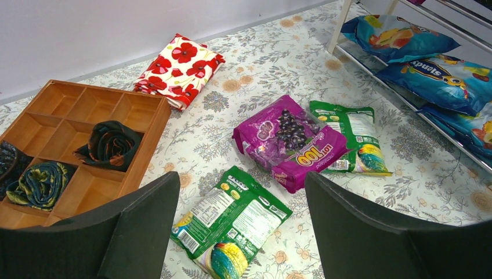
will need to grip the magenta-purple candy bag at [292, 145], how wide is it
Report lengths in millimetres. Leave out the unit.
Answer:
152
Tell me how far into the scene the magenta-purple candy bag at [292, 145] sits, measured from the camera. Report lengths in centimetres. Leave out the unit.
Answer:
43.2
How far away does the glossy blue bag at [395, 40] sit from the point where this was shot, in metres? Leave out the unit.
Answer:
0.511
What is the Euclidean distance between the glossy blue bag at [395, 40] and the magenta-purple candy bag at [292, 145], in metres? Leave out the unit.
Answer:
0.324
